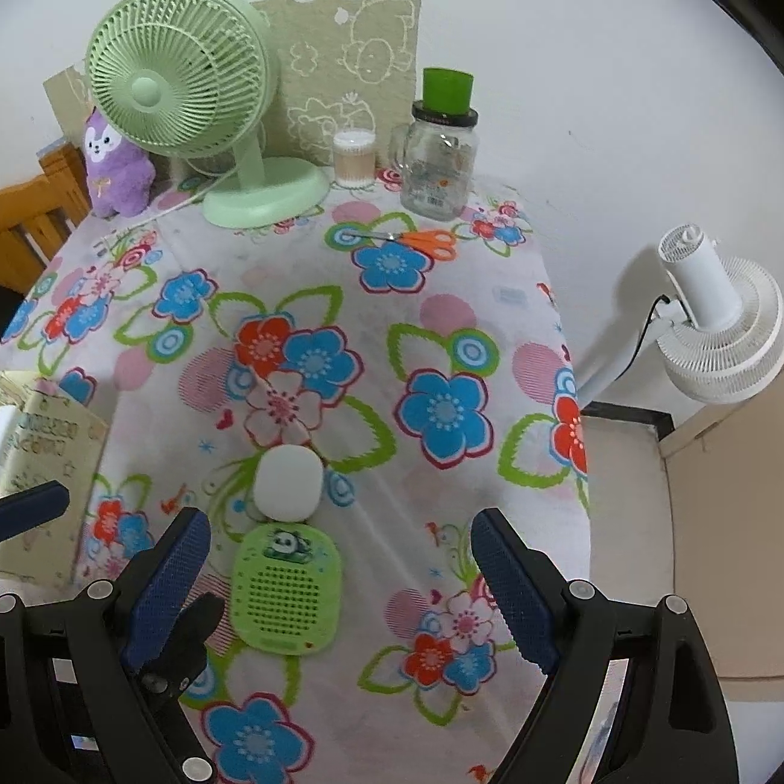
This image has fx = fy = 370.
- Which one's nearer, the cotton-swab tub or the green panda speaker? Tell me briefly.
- That's the green panda speaker.
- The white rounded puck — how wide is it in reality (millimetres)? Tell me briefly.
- It measures about 48 millimeters.
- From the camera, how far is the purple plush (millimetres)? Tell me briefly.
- Maybe 376 millimeters.
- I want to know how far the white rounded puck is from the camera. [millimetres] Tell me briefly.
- The camera is 250 millimeters from the white rounded puck.
